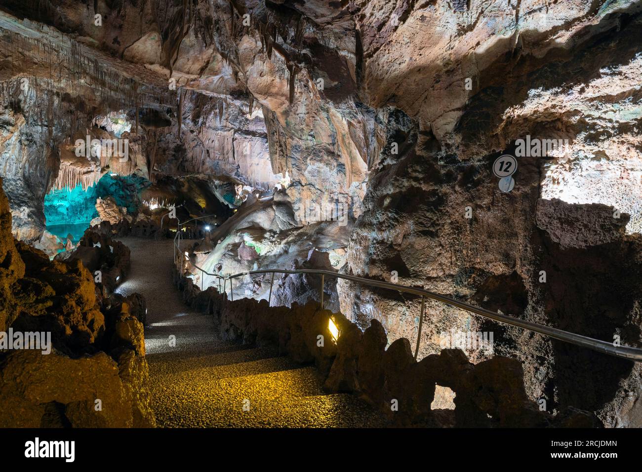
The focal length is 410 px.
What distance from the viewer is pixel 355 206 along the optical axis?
15031mm

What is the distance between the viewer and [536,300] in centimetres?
568

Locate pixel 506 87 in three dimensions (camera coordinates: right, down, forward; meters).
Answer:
(2.71, -2.18, 5.95)

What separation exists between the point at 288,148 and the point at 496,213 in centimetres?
1008

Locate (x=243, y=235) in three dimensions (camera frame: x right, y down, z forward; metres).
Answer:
(-3.25, -0.01, 17.02)

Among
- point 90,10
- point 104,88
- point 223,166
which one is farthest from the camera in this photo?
point 223,166

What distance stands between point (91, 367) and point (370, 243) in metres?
5.35

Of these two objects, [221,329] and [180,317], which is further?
[180,317]

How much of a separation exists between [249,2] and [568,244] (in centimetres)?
821

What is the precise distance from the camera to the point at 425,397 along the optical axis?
2.53 metres

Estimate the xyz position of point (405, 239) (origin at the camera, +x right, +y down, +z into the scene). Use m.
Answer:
(1.33, 0.05, 6.41)

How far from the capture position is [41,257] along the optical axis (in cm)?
335

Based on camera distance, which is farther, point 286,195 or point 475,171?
point 286,195

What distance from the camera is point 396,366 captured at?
110 inches

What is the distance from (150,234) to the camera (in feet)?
67.3

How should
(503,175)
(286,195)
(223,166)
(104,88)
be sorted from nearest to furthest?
(503,175) < (104,88) < (286,195) < (223,166)

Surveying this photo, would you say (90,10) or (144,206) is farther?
(144,206)

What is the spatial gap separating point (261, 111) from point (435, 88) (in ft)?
40.7

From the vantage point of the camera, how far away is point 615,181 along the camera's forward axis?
18.4 feet

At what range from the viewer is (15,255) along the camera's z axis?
8.45ft

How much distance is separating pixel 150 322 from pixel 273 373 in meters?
7.06

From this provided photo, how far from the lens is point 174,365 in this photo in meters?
4.21

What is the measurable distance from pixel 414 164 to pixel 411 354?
447 centimetres
